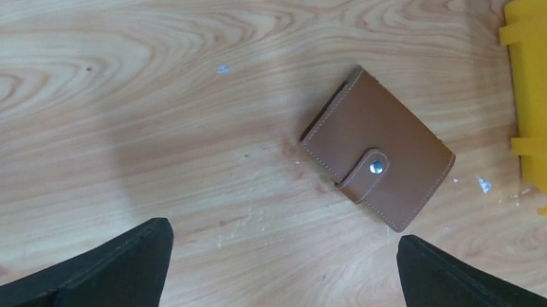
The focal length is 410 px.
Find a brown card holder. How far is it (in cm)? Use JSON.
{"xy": [371, 143], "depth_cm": 29.1}
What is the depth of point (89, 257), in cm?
11.2
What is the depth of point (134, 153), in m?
0.275
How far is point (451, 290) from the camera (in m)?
0.100
